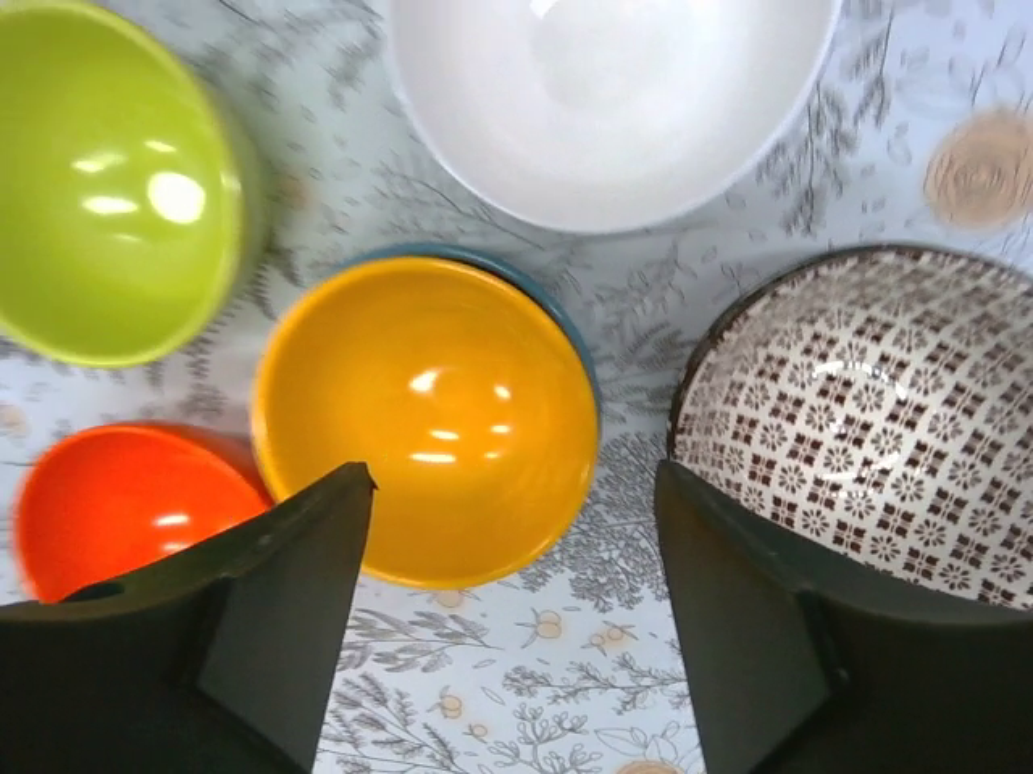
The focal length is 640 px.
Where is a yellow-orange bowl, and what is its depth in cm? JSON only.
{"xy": [423, 416], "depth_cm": 23.4}
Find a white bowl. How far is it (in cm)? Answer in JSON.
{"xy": [614, 89], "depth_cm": 22.2}
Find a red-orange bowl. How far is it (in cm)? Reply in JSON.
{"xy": [121, 502], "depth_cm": 25.7}
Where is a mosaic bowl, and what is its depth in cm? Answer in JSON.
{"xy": [864, 437], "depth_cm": 22.2}
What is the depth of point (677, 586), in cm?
13.2
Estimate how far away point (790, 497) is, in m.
0.23
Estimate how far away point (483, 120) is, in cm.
20.3
